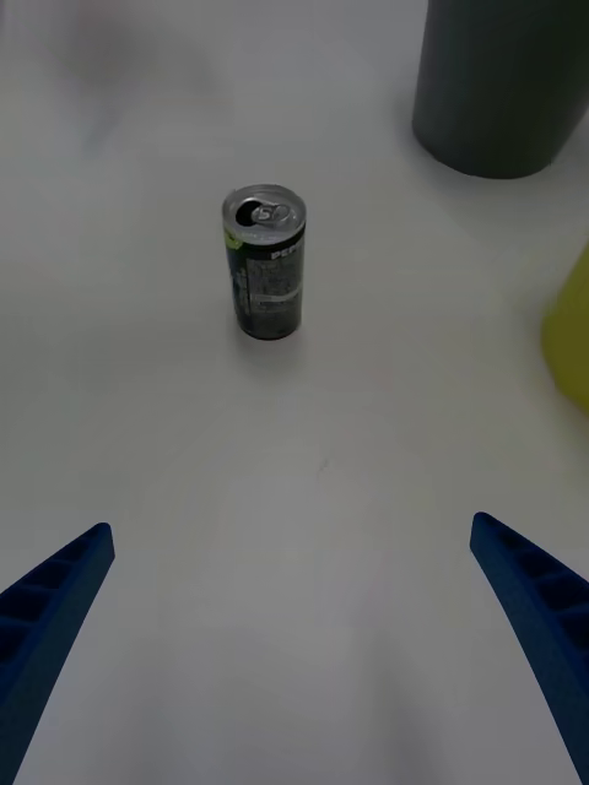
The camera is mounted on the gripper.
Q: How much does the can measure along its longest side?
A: 109 millimetres.
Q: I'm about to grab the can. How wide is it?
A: 48 millimetres.
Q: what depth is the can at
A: 294 millimetres.
